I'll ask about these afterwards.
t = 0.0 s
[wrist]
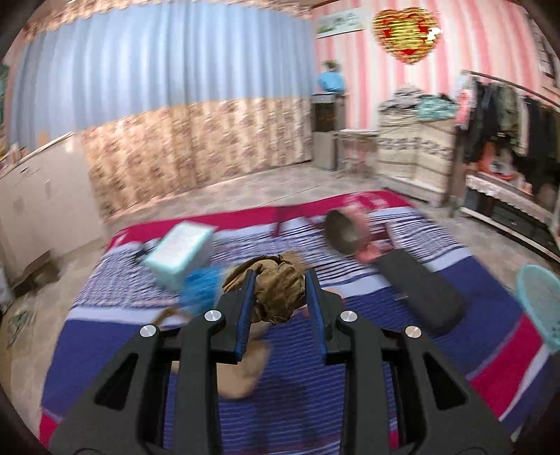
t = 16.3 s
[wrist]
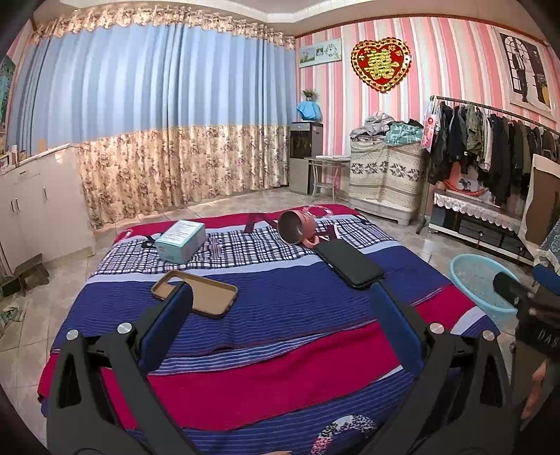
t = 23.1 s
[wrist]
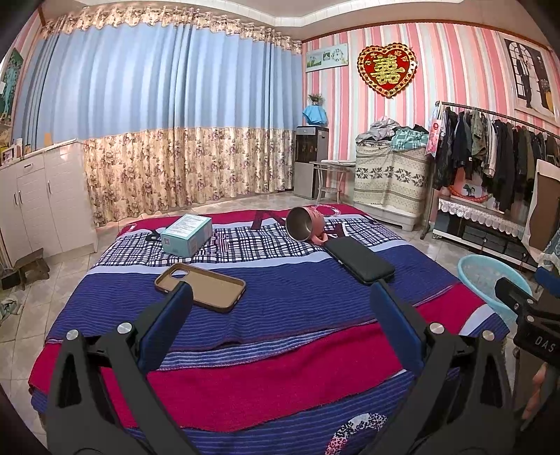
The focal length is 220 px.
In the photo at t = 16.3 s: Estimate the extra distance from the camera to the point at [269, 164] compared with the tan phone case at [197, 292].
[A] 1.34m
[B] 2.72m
B

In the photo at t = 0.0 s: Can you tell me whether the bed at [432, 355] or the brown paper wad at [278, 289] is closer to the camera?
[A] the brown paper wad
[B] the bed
B

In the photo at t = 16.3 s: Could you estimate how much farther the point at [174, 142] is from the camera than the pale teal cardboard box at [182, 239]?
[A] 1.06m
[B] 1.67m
B

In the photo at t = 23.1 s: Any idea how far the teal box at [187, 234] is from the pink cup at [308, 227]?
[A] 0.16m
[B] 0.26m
B

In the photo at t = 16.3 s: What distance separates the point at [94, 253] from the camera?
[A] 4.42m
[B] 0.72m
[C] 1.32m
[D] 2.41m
C

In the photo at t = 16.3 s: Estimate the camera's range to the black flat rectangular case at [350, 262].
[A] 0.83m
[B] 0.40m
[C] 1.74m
B

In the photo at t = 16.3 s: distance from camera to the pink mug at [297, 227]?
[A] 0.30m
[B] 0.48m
B

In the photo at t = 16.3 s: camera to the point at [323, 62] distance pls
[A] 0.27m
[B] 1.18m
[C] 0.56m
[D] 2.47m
D

